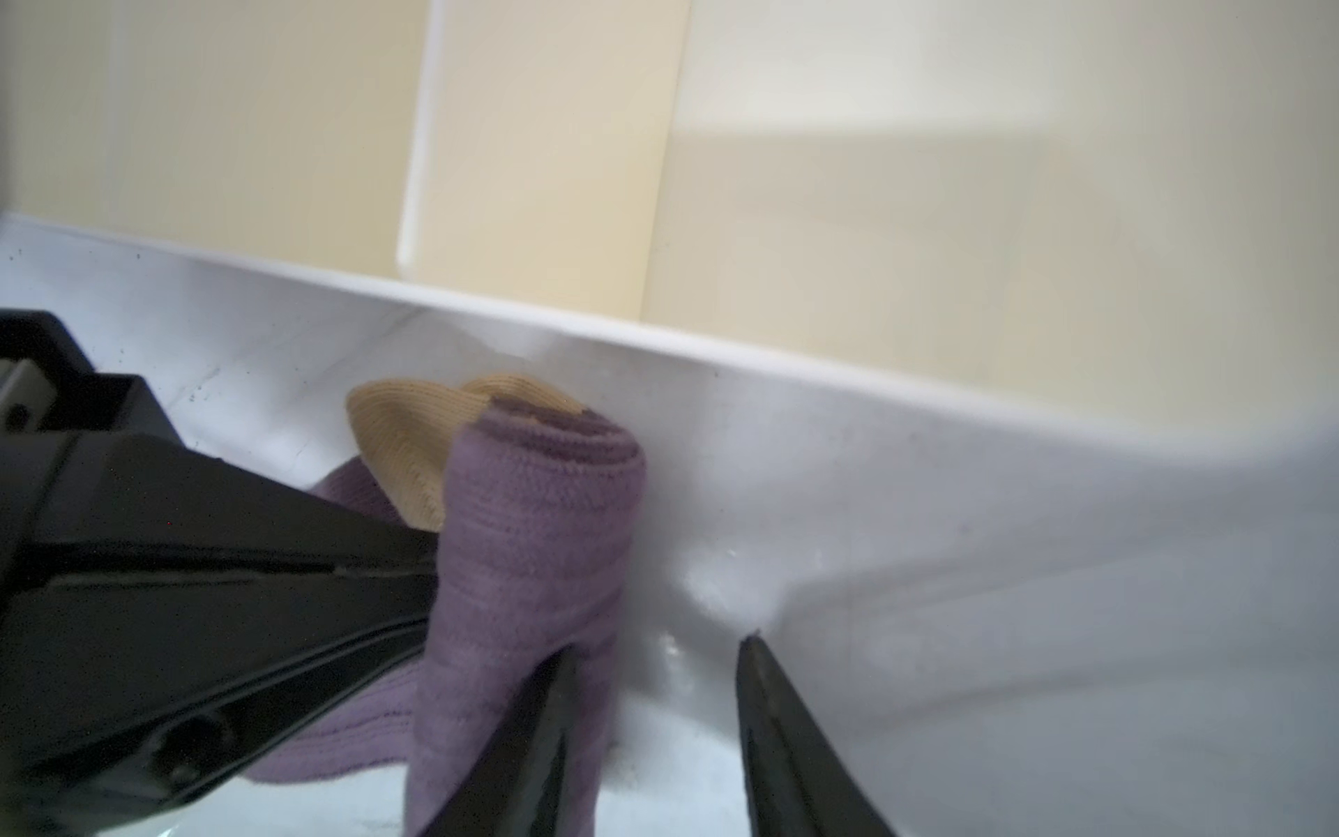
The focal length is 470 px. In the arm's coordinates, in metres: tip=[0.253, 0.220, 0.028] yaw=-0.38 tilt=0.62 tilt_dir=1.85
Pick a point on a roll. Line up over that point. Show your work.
Roll: at (535, 522)
Where the gripper would land: (676, 631)
Gap right in the picture ≈ -0.014 m
Gap up in the picture ≈ 0.029 m
Picture right, in the arm's axes = (cos(yaw), sin(yaw)) = (cos(-0.38), sin(-0.38)) = (0.929, -0.371)
Picture up, in the arm's axes = (-sin(yaw), cos(yaw)) = (0.371, 0.929)
Move = gap right × picture right + gap up × picture up = -0.014 × (0.929, -0.371) + 0.029 × (0.371, 0.929) = (-0.002, 0.032) m
Goal = tip + move = (0.253, 0.220) + (-0.002, 0.032) = (0.251, 0.252) m
Length of the move = √((-0.002)² + 0.032²) = 0.032 m
Lined up before moving (within 0.02 m)? 0.032 ≥ 0.02, so no
